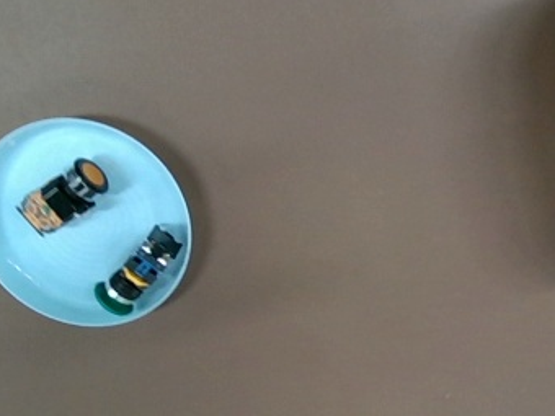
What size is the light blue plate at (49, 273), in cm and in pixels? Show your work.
Actual span: about 18.6 cm
Edge pixels: (0, 142), (160, 302)
Span in the image = sqrt((160 - 0)^2 + (302 - 142)^2) = 226 px
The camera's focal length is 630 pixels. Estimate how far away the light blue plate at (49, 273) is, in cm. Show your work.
Distance = focal length * actual span / span in the image = 630 * 18.6 / 226 = 51.8 cm
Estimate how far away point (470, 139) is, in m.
0.532
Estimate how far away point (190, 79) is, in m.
0.513
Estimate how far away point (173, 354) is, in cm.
59.5
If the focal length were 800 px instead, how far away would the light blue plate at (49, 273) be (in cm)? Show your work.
Distance = focal length * actual span / span in the image = 800 * 18.6 / 226 = 65.8 cm
